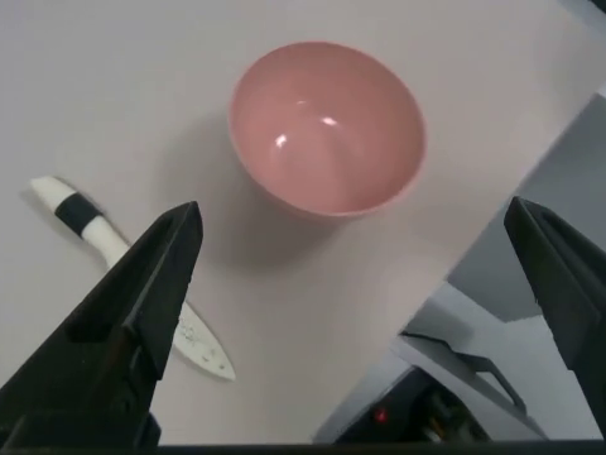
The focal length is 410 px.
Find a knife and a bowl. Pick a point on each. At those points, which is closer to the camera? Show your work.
Knife: at (197, 341), depth ≈ 29.0 cm
Bowl: at (327, 127), depth ≈ 36.9 cm
Comparison: 29.0 < 36.9
Closer to the camera: knife
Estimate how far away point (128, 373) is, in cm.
7.8
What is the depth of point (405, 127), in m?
0.326
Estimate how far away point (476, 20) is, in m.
0.507
